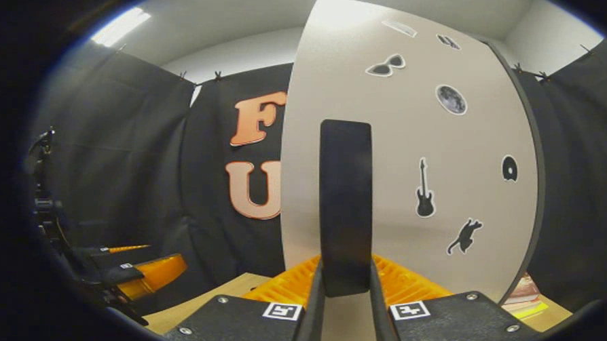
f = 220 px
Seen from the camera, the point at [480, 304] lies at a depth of 4.5 centimetres.
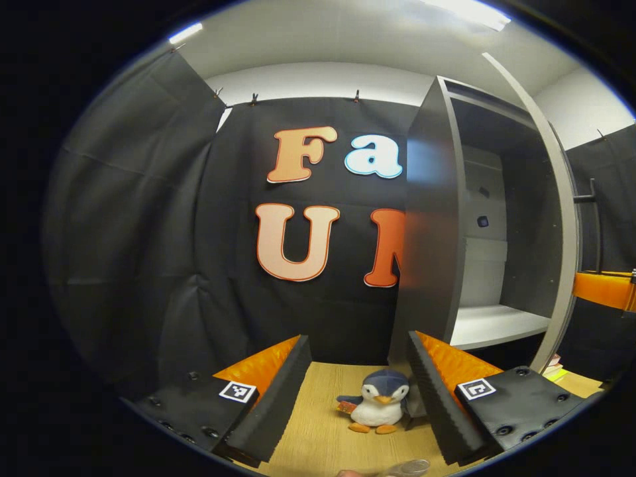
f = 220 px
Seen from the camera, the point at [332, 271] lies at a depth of 71.5 centimetres.
